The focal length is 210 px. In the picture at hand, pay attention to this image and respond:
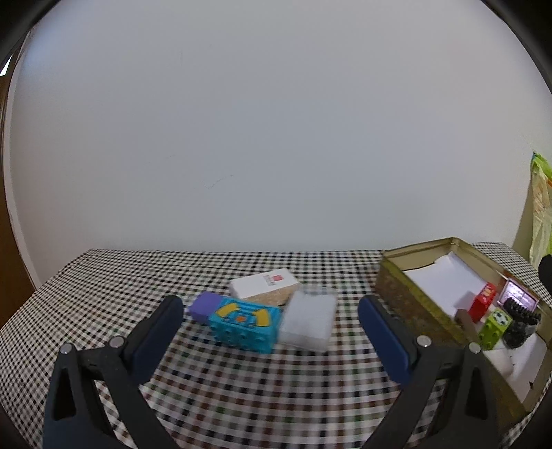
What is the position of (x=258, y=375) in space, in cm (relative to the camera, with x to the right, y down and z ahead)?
(-1.1, 12.3, 15.3)

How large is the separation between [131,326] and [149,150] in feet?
0.95

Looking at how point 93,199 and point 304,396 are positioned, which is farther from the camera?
point 93,199

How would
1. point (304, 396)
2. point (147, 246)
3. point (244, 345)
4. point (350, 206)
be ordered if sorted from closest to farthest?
1. point (304, 396)
2. point (244, 345)
3. point (350, 206)
4. point (147, 246)

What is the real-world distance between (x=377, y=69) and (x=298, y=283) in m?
0.34

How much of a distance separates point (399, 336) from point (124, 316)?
0.30 meters

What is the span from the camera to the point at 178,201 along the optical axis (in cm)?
34.4

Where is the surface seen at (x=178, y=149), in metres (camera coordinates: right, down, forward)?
(-0.155, -0.142, 0.307)

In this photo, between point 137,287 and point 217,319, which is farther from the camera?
point 137,287

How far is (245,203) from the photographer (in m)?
0.34

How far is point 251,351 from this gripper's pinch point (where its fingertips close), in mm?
94

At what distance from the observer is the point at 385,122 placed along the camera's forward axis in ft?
0.85

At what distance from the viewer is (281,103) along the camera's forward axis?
0.874 feet

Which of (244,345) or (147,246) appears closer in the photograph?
(244,345)

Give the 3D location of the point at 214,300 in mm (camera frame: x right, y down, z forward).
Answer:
(-66, 76, 230)

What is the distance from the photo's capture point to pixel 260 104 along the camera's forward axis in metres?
0.27

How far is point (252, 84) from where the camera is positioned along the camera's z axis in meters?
0.26

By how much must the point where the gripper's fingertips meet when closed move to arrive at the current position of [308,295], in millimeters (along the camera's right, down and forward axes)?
(44, 36, 105)

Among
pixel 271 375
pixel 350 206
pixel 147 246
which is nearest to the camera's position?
pixel 271 375

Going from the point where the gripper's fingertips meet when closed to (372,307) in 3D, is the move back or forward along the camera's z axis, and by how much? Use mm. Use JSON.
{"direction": "back", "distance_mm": 43}

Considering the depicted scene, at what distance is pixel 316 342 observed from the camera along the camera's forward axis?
174mm

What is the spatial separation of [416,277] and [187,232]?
38.4cm

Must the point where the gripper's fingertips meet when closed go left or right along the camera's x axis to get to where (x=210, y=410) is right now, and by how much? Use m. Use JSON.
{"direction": "left", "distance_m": 0.048}

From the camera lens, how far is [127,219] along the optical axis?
365 millimetres

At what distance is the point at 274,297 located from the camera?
23.1cm

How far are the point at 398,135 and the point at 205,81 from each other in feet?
1.05

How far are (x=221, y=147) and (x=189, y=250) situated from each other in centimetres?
20.1
